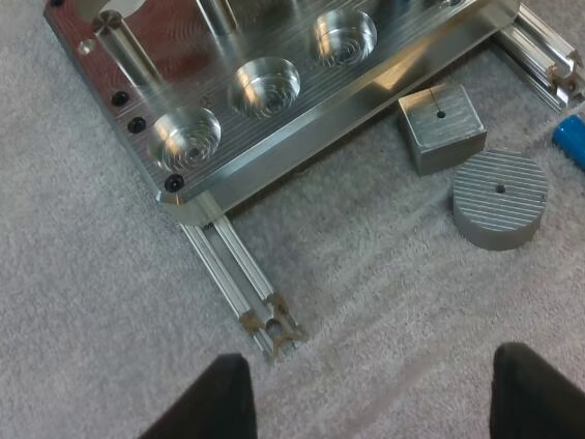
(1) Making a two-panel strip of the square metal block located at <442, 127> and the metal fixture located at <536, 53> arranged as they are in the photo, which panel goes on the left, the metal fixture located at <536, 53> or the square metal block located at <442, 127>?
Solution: The square metal block.
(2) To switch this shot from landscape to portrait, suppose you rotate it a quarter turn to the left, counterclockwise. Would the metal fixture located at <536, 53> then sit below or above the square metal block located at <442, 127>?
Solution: Above.
